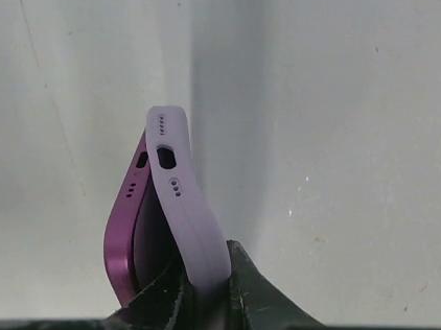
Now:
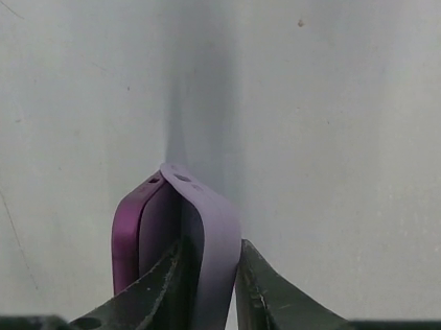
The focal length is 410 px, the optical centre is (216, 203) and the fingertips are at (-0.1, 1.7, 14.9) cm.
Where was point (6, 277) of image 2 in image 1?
[59, 185]
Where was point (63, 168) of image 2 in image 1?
[112, 85]
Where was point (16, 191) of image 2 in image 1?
[69, 105]
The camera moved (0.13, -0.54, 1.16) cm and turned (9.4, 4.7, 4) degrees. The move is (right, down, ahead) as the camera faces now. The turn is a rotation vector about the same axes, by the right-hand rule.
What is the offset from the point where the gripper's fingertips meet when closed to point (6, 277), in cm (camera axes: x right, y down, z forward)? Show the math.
Match in image 1: (59, 185)
Lens distortion: small
Without the rotation = (59, 185) rotated by (-9.4, -4.7, -4) degrees = (19, 266)
Parallax in x = 19 - 6 = 13 px
Pixels from centre = 19 - 216 = -197 px
Depth = (focal length * move right - pixels from centre * move ahead) / parallax = (410 * 0.13 - (-197) * 1.16) / 13 = (53.3 - (-228.52)) / 13 = 281.82 / 13 = 21.7 cm
Right of the camera = (x - centre x) * depth / focal length = (6 - 216) * 21.7 / 410 = -11.1 cm
Down from the camera = (y - centre y) * depth / focal length = (277 - 203) * 21.7 / 410 = 3.9 cm
From the fingertips = (right, down, depth) - fingertips = (-11.1, 3.9, 21.7) - (-0.1, 1.7, 14.9) = (-11.0, 2.2, 6.8) cm
Would the fingertips close on that exact spot? no
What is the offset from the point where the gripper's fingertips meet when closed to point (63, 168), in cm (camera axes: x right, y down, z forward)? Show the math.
Match in image 1: (112, 85)
Lens distortion: small
Without the rotation = (112, 85) rotated by (-9.4, -4.7, -4) degrees = (74, 162)
Parallax in x = 74 - 63 = 11 px
Pixels from centre = 74 - 216 = -142 px
Depth = (focal length * move right - pixels from centre * move ahead) / parallax = (410 * 0.13 - (-142) * 1.16) / 11 = (53.3 - (-164.72)) / 11 = 218.02 / 11 = 19.8 cm
Right of the camera = (x - centre x) * depth / focal length = (63 - 216) * 19.8 / 410 = -7.4 cm
Down from the camera = (y - centre y) * depth / focal length = (168 - 203) * 19.8 / 410 = -1.7 cm
From the fingertips = (right, down, depth) - fingertips = (-7.4, -1.7, 19.8) - (-0.1, 1.7, 14.9) = (-7.3, -3.4, 4.9) cm
Would the fingertips close on that exact spot? no
